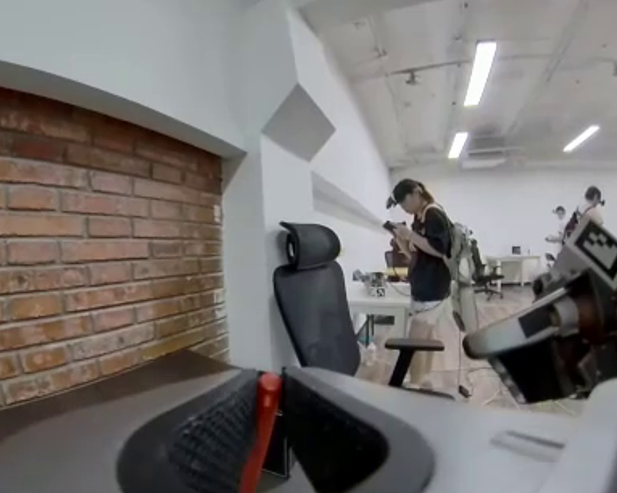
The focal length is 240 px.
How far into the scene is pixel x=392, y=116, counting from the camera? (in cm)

365.7 cm

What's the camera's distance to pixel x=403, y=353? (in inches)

38.8 in

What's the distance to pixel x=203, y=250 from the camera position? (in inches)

30.3 in

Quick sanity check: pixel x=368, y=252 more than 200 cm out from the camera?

yes

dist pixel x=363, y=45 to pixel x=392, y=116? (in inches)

68.3 in

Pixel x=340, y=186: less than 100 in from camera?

yes

